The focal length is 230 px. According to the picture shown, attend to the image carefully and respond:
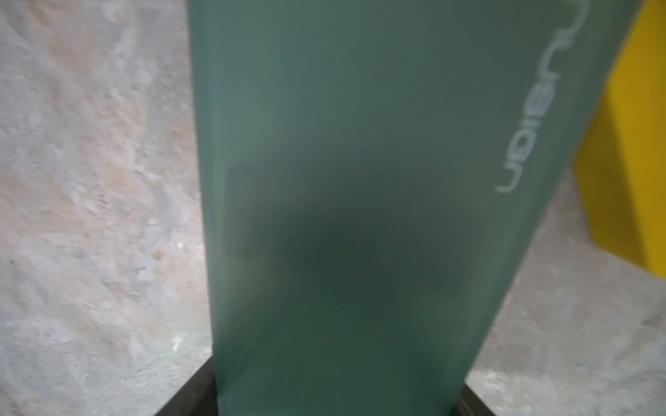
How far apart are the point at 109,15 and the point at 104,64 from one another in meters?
0.013

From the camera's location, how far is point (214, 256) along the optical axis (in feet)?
0.288

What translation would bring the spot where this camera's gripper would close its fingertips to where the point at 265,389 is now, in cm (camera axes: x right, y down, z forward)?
(-2.0, 0.3, -1.6)

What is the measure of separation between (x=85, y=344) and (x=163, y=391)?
46 millimetres

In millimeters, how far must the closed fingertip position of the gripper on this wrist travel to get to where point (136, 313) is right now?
90

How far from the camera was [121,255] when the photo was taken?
9.9 centimetres

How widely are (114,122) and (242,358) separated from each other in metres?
0.088

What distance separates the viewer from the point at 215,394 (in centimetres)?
6.4

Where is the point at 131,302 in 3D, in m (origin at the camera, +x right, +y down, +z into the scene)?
(-0.088, 0.035, 0.107)

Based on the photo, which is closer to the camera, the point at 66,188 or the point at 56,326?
the point at 66,188

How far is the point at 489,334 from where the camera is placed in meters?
0.091

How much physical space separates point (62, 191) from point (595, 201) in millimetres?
187

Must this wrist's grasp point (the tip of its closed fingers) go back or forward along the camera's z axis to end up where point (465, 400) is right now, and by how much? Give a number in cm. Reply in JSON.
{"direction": "back", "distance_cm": 3.6}

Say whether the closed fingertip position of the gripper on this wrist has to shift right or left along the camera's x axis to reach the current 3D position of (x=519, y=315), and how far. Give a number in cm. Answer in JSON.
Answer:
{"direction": "right", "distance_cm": 7.2}

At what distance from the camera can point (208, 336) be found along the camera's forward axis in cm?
10.8

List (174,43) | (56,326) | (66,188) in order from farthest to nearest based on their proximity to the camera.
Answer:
(56,326), (66,188), (174,43)

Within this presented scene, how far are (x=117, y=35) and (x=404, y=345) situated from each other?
0.427ft

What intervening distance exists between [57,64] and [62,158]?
0.030 m

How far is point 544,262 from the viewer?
3.11 inches

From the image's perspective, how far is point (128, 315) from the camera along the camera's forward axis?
4.35 inches

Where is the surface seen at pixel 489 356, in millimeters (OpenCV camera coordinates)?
(67, 51, 94)

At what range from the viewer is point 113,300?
10.8cm

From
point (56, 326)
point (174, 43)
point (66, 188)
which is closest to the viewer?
point (174, 43)

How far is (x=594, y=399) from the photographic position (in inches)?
3.74

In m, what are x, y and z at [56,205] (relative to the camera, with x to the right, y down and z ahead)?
(-0.108, -0.005, 0.095)

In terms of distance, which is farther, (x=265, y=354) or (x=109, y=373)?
(x=109, y=373)
